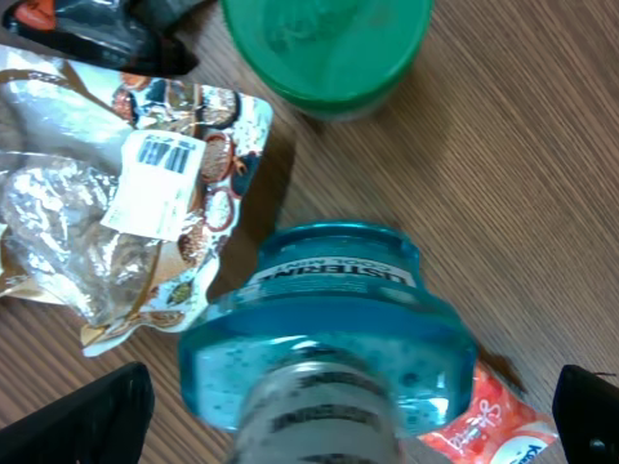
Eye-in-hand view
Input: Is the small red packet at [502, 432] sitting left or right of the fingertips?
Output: Right, judging by the image.
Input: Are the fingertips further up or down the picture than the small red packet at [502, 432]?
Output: The fingertips are further up in the picture.
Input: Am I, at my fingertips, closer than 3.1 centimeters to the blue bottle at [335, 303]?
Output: yes
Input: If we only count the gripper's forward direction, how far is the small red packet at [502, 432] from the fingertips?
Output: Roughly 0.079 meters ahead of the tips.
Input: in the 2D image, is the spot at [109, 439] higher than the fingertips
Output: No.
